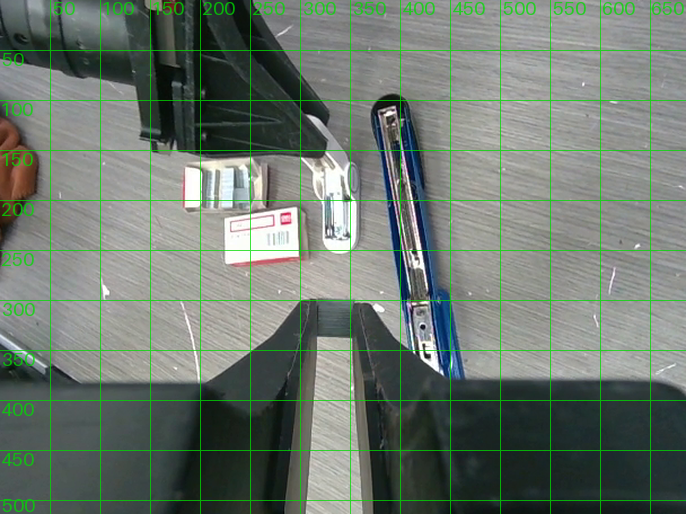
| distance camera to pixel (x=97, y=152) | 444 mm |
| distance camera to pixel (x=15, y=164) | 465 mm |
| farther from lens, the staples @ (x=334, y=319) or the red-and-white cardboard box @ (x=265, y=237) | the red-and-white cardboard box |
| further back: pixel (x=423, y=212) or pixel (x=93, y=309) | pixel (x=93, y=309) |
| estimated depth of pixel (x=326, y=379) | 340 mm |
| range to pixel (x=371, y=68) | 336 mm |
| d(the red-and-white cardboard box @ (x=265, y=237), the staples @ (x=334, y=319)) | 212 mm |
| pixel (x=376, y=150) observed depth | 332 mm |
